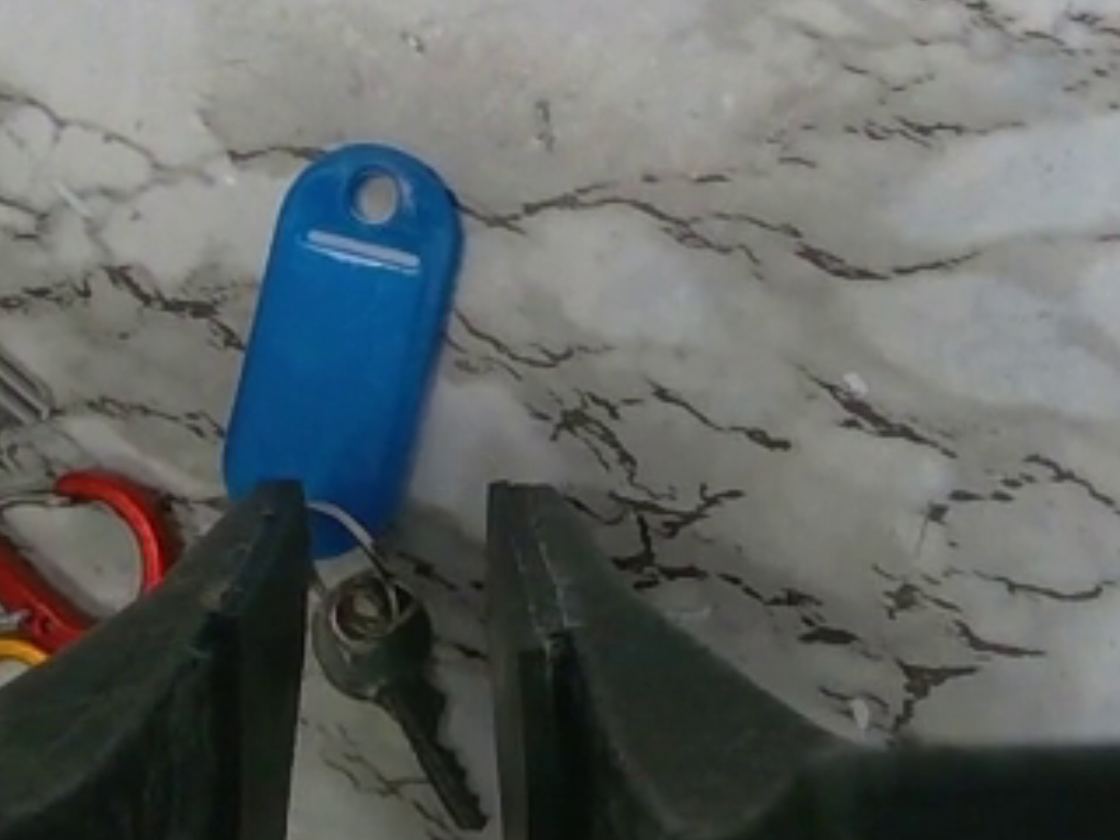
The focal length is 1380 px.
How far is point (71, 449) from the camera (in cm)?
17.5
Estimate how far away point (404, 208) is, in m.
0.158
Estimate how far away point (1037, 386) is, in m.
0.140
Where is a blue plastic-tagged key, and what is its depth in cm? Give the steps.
Pixel: (362, 271)
Edge pixels: (256, 309), (437, 352)
Span in the image = sqrt((437 - 256)**2 + (352 - 309)**2) = 186 px
Actual span ~ 2.2 cm
Depth = focal length * actual span / span in the image = 1380 * 2.2 / 186 = 16.3 cm
